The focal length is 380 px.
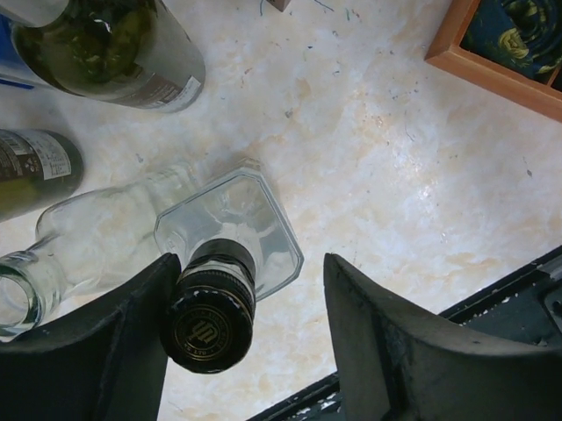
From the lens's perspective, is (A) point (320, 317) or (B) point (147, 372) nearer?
(B) point (147, 372)

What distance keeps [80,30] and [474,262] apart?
40.4 centimetres

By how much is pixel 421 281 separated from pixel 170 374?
0.967 ft

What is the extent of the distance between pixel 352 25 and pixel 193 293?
327mm

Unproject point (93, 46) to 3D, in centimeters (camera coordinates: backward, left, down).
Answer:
(-16.6, 8.6, -7.5)

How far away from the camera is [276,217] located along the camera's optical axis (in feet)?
0.634

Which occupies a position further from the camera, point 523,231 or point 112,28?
point 523,231

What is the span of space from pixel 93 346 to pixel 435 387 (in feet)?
0.185

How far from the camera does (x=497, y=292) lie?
41.6cm

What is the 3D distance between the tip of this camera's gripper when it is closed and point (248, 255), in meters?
0.005

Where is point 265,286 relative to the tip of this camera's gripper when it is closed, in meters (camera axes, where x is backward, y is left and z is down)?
(-0.046, -0.004, 0.020)

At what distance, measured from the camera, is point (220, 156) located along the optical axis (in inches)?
14.75

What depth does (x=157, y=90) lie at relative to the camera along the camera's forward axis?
0.772ft

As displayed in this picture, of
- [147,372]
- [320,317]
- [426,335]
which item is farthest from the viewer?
[320,317]

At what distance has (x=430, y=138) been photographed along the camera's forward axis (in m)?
0.380

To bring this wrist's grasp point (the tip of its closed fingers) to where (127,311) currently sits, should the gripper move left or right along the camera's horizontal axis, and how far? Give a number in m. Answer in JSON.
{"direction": "left", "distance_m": 0.023}

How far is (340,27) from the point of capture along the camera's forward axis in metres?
0.356

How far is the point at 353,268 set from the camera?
0.394 ft

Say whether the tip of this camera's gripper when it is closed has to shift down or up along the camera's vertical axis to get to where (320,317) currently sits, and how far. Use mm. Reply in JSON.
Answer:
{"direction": "down", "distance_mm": 96}

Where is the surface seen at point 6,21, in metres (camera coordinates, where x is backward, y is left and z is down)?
(-0.181, 0.140, -0.097)

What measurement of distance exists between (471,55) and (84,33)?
0.961 feet

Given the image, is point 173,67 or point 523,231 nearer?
point 173,67

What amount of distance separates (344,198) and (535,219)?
0.194 m

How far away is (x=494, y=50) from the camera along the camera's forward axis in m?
0.313

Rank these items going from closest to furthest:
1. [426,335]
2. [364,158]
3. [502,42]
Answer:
[426,335], [502,42], [364,158]

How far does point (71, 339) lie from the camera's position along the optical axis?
62 millimetres

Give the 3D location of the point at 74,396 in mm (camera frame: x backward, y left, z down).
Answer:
(-58, 33, 30)
